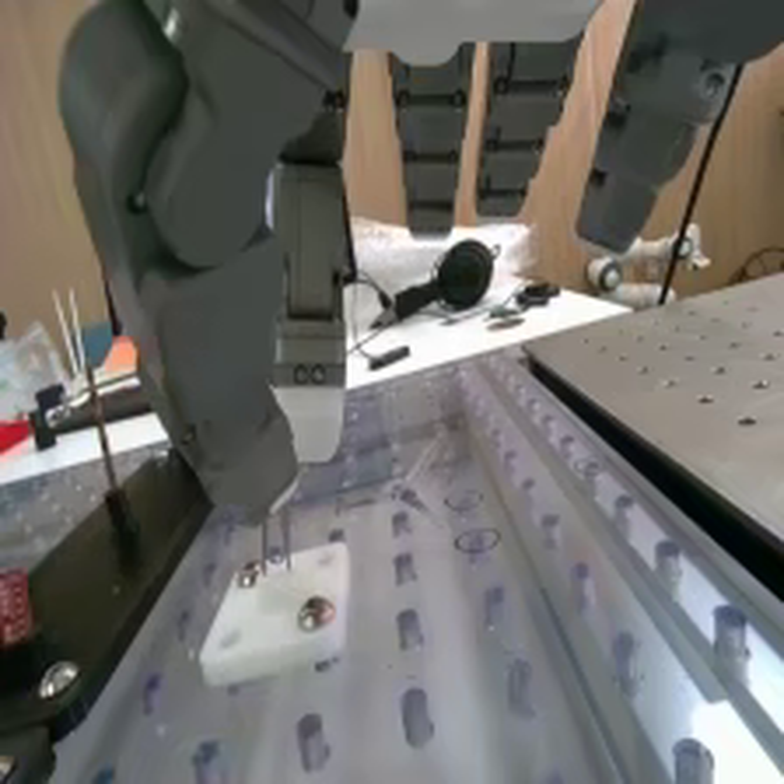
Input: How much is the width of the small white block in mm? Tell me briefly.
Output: The breadth of the small white block is about 28 millimeters.
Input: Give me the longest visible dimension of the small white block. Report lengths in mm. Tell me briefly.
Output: Tip to tip, the small white block measures about 41 millimeters.
